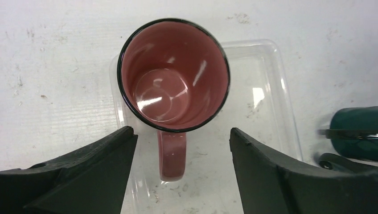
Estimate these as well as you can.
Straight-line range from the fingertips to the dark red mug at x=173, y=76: 12.0 centimeters.
